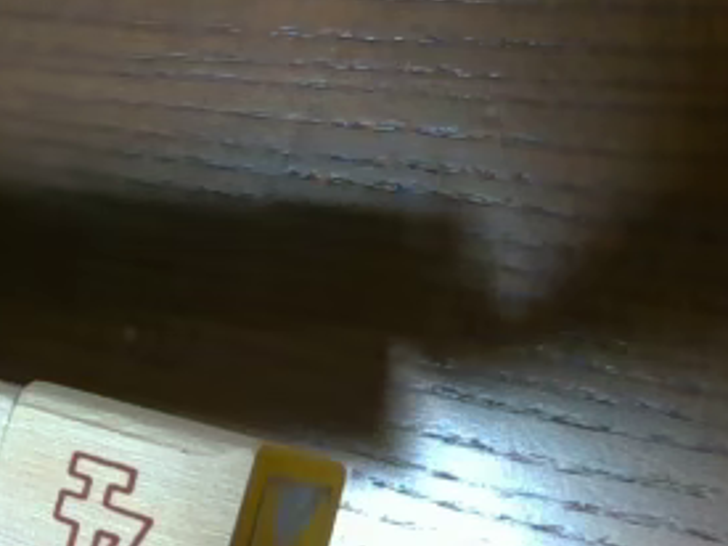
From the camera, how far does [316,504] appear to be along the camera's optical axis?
10.3cm

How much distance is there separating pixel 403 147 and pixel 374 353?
29 millimetres

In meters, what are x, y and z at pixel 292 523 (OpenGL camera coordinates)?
(-0.008, -0.029, -0.098)

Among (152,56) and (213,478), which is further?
(152,56)

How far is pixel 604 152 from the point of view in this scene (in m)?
0.107

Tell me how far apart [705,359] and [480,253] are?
30mm

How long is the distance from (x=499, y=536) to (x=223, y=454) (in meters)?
0.050

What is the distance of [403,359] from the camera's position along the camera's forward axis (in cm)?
12.0

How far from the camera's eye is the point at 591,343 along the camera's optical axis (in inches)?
4.44

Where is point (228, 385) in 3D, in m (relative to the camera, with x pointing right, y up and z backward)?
(-0.021, -0.017, -0.129)

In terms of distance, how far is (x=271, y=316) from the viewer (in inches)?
4.91

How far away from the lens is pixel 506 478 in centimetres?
12.0

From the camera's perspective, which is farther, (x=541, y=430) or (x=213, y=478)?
(x=541, y=430)

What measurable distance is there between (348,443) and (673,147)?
5.9 cm

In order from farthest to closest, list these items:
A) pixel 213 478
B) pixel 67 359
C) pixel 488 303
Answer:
1. pixel 67 359
2. pixel 488 303
3. pixel 213 478

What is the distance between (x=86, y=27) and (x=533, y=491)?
9.1cm

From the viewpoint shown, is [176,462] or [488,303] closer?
[176,462]

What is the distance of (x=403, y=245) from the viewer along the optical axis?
0.117m

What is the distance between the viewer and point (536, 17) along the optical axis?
106mm

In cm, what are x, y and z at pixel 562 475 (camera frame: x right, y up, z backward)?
(2.7, -2.8, -11.8)

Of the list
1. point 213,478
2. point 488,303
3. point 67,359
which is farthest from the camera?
point 67,359

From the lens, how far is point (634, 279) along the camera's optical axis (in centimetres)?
11.0

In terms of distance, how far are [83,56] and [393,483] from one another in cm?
7.7
